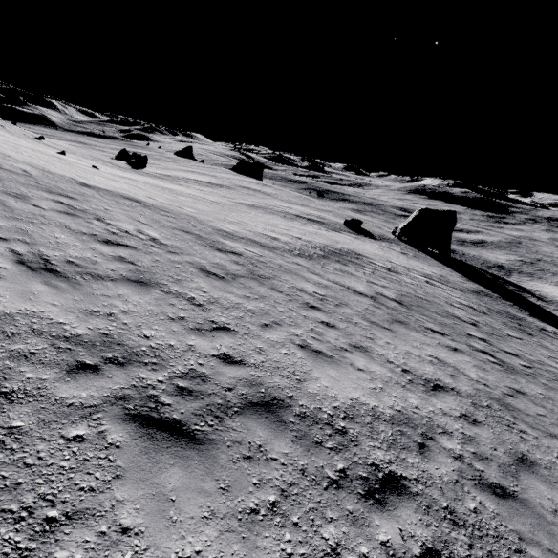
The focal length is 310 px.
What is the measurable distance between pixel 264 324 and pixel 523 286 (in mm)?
44925

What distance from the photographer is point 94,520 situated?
2.86 metres

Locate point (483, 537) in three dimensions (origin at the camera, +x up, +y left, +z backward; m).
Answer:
(-3.83, -3.04, -4.44)

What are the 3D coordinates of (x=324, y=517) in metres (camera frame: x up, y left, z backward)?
(-3.04, -0.58, -3.84)

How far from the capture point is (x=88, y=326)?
5.08m

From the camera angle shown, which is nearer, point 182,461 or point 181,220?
point 182,461

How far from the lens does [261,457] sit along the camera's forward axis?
4.25m

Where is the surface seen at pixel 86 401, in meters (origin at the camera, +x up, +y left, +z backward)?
(-1.57, 2.45, -3.89)

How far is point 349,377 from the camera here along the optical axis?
22.7ft

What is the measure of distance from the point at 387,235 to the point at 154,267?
1662 inches

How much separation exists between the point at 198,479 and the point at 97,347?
2558mm

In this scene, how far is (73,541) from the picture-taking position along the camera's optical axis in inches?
105

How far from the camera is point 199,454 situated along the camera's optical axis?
389 cm

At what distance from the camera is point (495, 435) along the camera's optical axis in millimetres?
6981

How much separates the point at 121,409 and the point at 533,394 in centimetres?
1242

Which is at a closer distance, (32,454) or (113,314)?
(32,454)

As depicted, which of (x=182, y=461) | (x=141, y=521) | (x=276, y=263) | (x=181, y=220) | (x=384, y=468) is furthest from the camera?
(x=181, y=220)

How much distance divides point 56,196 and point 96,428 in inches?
379

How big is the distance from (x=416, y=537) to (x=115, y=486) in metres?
3.91

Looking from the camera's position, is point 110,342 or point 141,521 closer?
point 141,521

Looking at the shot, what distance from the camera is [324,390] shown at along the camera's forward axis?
6.11 meters

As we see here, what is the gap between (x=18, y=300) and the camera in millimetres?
4922

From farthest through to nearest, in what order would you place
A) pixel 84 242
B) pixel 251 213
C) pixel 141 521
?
pixel 251 213 → pixel 84 242 → pixel 141 521
